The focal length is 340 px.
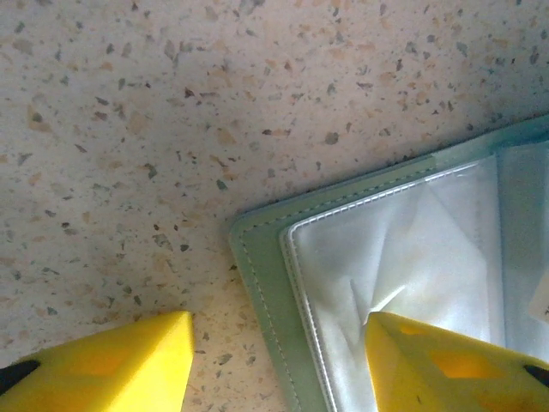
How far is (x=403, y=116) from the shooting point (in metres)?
0.090

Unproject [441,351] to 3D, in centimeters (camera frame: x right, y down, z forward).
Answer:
(3.4, 3.0, 6.8)

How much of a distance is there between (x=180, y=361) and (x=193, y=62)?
72mm

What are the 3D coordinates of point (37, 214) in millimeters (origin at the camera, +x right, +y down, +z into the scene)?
(-56, 2, 77)

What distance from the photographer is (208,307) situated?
0.093m

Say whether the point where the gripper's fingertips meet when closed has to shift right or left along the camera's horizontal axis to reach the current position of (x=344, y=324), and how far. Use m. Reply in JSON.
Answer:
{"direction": "right", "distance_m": 0.019}

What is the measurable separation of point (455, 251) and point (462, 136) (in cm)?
3.4

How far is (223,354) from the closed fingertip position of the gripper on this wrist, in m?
0.020

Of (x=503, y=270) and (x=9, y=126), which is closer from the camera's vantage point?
(x=9, y=126)

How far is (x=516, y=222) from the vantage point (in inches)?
3.87

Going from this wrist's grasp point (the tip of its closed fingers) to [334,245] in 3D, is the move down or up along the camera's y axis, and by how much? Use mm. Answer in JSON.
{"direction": "up", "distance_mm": 23}

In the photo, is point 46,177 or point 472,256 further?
point 472,256

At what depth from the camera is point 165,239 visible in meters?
0.085

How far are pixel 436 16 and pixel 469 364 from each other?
82 millimetres

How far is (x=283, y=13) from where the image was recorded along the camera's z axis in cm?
7.7

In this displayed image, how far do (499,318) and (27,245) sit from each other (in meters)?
0.142

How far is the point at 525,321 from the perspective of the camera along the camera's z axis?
0.108 meters

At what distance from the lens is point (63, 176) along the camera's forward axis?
7.6 centimetres

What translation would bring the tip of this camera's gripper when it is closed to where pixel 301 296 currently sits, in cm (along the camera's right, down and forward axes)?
(0.6, -0.9, 0.1)

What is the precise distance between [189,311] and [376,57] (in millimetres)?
83

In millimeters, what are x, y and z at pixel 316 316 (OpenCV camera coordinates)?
(12, 31, 95)

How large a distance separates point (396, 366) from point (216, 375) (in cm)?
5.5

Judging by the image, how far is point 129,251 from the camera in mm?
84

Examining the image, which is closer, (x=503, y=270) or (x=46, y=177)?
(x=46, y=177)

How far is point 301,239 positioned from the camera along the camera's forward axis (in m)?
0.091
